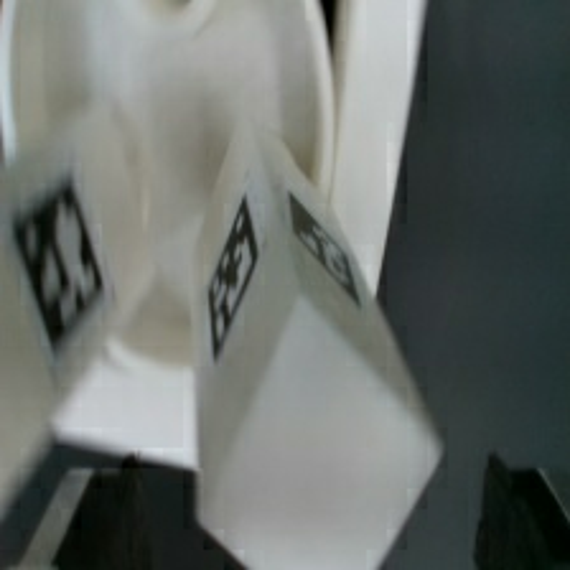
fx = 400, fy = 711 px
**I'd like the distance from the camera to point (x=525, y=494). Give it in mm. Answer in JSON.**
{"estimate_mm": 71}

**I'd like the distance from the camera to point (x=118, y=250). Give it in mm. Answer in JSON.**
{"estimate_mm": 115}

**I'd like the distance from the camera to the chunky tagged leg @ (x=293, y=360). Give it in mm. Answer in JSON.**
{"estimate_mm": 74}

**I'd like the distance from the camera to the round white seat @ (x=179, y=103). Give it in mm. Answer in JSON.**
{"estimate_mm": 143}

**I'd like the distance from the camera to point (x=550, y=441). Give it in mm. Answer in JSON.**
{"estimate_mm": 198}

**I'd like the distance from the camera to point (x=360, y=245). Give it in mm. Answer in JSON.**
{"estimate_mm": 137}

